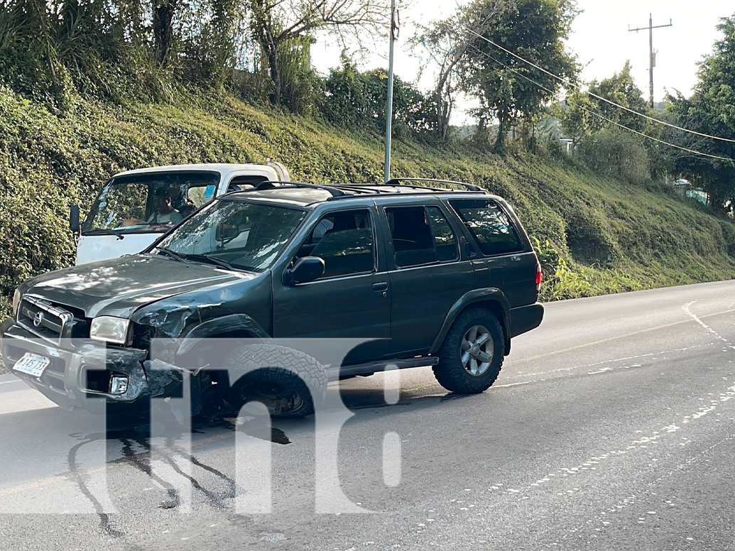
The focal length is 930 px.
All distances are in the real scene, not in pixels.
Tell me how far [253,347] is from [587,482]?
101 inches

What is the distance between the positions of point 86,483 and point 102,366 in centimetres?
93

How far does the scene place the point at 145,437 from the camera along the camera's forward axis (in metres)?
6.83

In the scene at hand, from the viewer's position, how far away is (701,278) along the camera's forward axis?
3530 centimetres

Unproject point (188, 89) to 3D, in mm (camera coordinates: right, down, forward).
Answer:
(-4355, -4538, 22934)

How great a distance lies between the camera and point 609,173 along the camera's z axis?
4377cm

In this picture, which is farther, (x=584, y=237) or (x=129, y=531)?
(x=584, y=237)

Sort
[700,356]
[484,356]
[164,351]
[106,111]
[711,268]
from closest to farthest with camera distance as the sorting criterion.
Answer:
[164,351], [484,356], [700,356], [106,111], [711,268]

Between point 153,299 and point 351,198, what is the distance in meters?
2.16

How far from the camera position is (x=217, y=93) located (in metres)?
23.8

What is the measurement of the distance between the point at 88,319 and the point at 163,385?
0.73 metres

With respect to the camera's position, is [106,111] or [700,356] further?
[106,111]

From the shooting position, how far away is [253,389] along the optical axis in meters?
7.03

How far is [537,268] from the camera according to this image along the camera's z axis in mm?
9432

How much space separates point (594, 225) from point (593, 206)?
2496 millimetres

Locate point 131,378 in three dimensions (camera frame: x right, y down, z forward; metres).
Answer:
(-1.60, 0.70, 6.33)

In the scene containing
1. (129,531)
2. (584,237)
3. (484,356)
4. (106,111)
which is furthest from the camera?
(584,237)

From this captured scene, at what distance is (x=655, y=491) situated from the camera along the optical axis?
5.76m

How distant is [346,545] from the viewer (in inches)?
185

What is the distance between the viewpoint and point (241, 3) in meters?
24.0

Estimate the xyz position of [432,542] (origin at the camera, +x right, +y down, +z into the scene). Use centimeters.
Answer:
(34, 138, 475)

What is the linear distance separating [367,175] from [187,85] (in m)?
5.37

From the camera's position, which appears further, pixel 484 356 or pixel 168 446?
pixel 484 356
